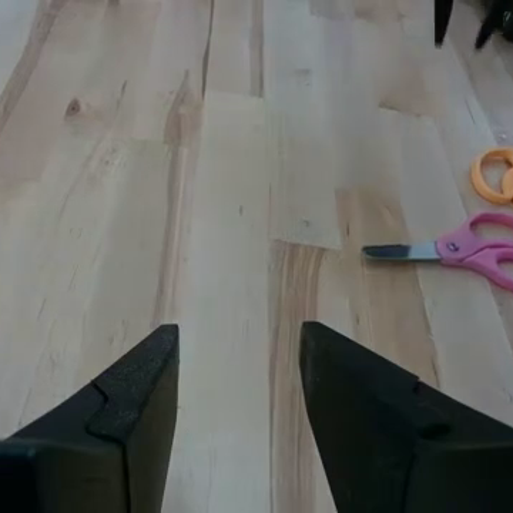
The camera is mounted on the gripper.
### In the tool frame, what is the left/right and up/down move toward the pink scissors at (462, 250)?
0.140 m right and 0.029 m down

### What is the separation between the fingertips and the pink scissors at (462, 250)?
around 0.210 m

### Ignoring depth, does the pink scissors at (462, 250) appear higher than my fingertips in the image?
yes

